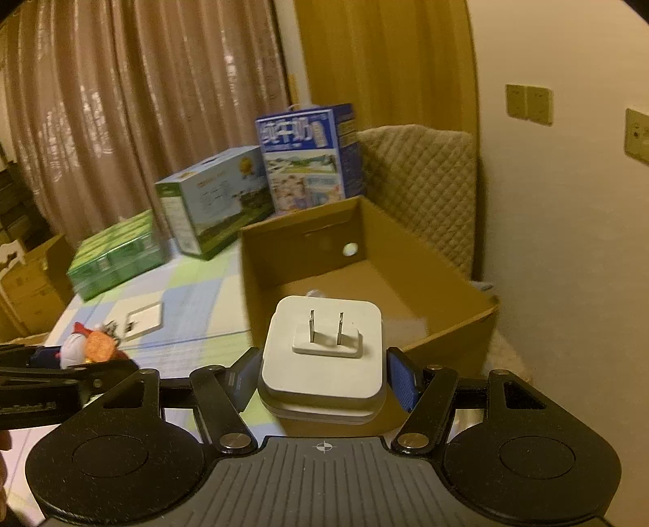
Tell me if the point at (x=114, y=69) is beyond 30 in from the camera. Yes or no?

Yes.

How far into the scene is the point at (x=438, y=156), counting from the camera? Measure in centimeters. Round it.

74

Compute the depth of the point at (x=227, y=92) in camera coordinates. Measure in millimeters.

1274

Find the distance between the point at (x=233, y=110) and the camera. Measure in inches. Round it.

52

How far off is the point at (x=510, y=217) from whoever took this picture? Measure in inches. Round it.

30

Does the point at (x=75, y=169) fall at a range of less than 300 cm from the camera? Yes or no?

Yes.

